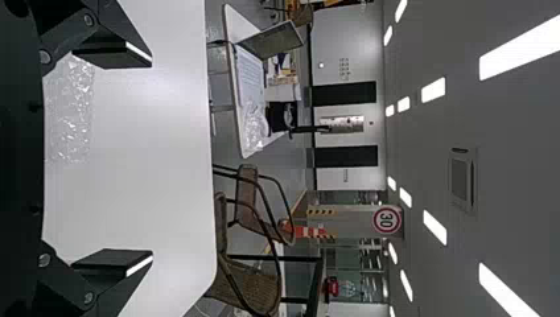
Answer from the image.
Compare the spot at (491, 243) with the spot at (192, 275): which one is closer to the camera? That would be the spot at (192, 275).
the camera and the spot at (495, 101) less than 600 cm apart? Yes
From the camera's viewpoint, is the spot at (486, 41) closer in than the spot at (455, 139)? Yes
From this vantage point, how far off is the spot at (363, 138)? It's 978 cm away.
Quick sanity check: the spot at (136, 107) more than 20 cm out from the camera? Yes
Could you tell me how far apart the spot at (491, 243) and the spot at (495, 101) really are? It's about 156 cm.
